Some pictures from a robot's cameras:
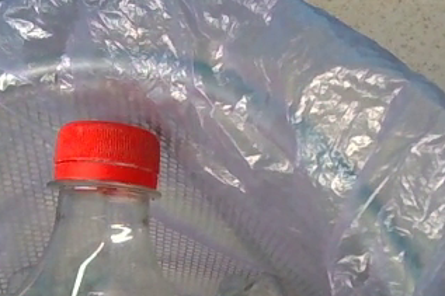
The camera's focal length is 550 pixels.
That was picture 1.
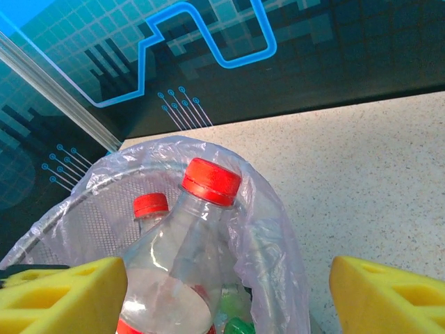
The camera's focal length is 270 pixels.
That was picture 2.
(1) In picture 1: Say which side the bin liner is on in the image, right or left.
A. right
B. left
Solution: A. right
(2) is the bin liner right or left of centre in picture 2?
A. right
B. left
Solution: B. left
